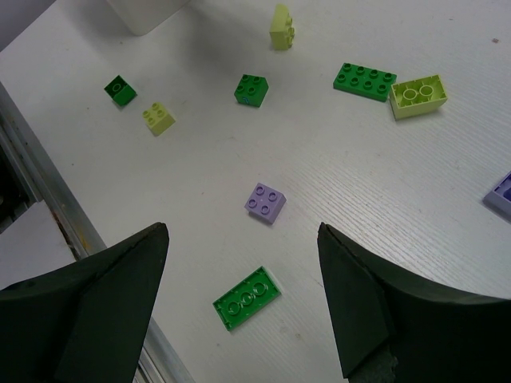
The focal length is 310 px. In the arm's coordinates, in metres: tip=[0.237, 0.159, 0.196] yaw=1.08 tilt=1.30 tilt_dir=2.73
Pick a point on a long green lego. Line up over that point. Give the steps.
Long green lego: pixel (256, 290)
Going straight down, the gripper lands at: (299, 281)
Error right in the image ≈ -0.043 m
Error up in the image ≈ -0.008 m
Image right, in the arm's axes = (cos(yaw), sin(yaw)) = (cos(1.08), sin(1.08)) = (0.471, 0.882)
Image up, in the arm's axes = (-sin(yaw), cos(yaw)) = (-0.882, 0.471)
Move = error right × image right + error up × image up = -0.043 × (0.471, 0.882) + (-0.008) × (-0.882, 0.471) = (-0.013, -0.042) m
Goal = tip + move = (0.237, 0.159) + (-0.013, -0.042) = (0.224, 0.117) m
Distance to move = √((-0.013)² + (-0.042)²) = 0.044 m
Lined up before the move (within 0.02 m)? 0.044 ≥ 0.02, so no
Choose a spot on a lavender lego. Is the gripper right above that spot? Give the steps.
Lavender lego: pixel (265, 203)
Going straight down, the gripper lands at: (299, 281)
Error right in the image ≈ -0.029 m
Error up in the image ≈ 0.079 m
Image right, in the arm's axes = (cos(yaw), sin(yaw)) = (cos(1.08), sin(1.08)) = (0.471, 0.882)
Image up, in the arm's axes = (-sin(yaw), cos(yaw)) = (-0.882, 0.471)
Move = error right × image right + error up × image up = -0.029 × (0.471, 0.882) + 0.079 × (-0.882, 0.471) = (-0.083, 0.012) m
Goal = tip + move = (0.237, 0.159) + (-0.083, 0.012) = (0.154, 0.171) m
Distance to move = √((-0.083)² + 0.012²) = 0.084 m
Lined up (within 0.02 m)? 0.084 ≥ 0.02, so no
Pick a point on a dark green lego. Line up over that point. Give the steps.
Dark green lego: pixel (364, 81)
Going straight down, the gripper lands at: (299, 281)
Error right in the image ≈ 0.087 m
Error up in the image ≈ 0.214 m
Image right, in the arm's axes = (cos(yaw), sin(yaw)) = (cos(1.08), sin(1.08)) = (0.471, 0.882)
Image up, in the arm's axes = (-sin(yaw), cos(yaw)) = (-0.882, 0.471)
Move = error right × image right + error up × image up = 0.087 × (0.471, 0.882) + 0.214 × (-0.882, 0.471) = (-0.148, 0.178) m
Goal = tip + move = (0.237, 0.159) + (-0.148, 0.178) = (0.089, 0.337) m
Distance to move = √((-0.148)² + 0.178²) = 0.231 m
Lined up before the move (within 0.02 m)? 0.231 ≥ 0.02, so no
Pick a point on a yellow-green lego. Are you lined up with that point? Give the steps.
Yellow-green lego: pixel (413, 97)
Going straight down, the gripper lands at: (299, 281)
Error right in the image ≈ 0.132 m
Error up in the image ≈ 0.176 m
Image right, in the arm's axes = (cos(yaw), sin(yaw)) = (cos(1.08), sin(1.08)) = (0.471, 0.882)
Image up, in the arm's axes = (-sin(yaw), cos(yaw)) = (-0.882, 0.471)
Move = error right × image right + error up × image up = 0.132 × (0.471, 0.882) + 0.176 × (-0.882, 0.471) = (-0.093, 0.199) m
Goal = tip + move = (0.237, 0.159) + (-0.093, 0.199) = (0.144, 0.358) m
Distance to move = √((-0.093)² + 0.199²) = 0.220 m
Lined up (within 0.02 m)? 0.220 ≥ 0.02, so no
